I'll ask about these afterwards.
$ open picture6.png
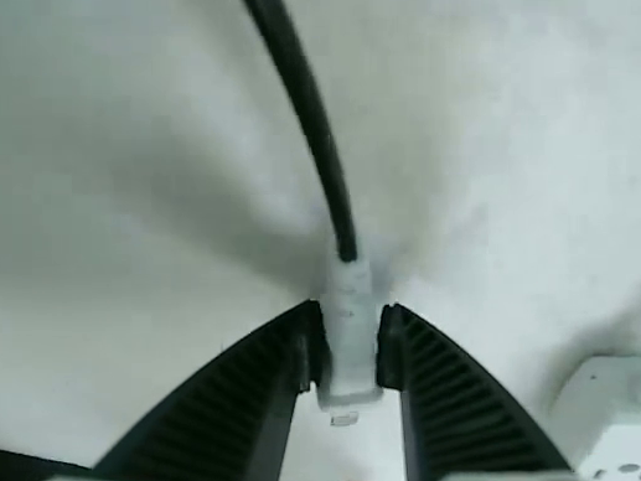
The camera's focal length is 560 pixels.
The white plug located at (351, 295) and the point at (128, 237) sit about five centimetres from each other.
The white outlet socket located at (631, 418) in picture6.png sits twelve centimetres from the camera.
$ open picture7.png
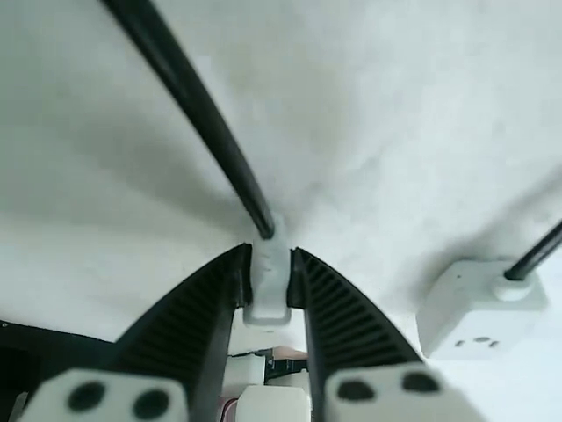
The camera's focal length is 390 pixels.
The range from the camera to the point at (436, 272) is fourteen centimetres.
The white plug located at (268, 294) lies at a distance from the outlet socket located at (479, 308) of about six centimetres.
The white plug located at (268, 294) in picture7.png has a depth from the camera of twelve centimetres.
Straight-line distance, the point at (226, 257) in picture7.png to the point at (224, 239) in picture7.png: one centimetre.
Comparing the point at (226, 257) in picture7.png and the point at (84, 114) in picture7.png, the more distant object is the point at (226, 257) in picture7.png.
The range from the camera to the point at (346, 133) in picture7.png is nine centimetres.
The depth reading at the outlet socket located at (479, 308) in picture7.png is twelve centimetres.
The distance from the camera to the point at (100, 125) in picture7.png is nine centimetres.
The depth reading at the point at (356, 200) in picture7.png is eleven centimetres.
